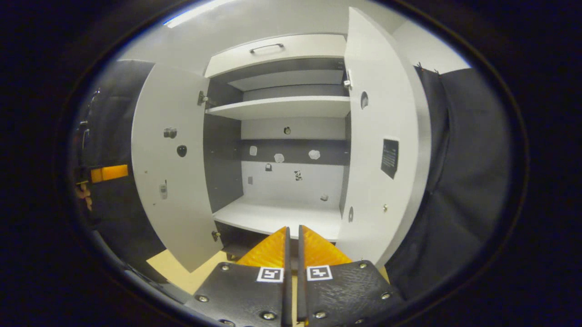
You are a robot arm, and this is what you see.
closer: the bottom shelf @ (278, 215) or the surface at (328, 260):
the surface at (328, 260)
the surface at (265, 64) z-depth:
325 millimetres
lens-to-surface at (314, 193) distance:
629 millimetres
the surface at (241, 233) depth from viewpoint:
603 millimetres
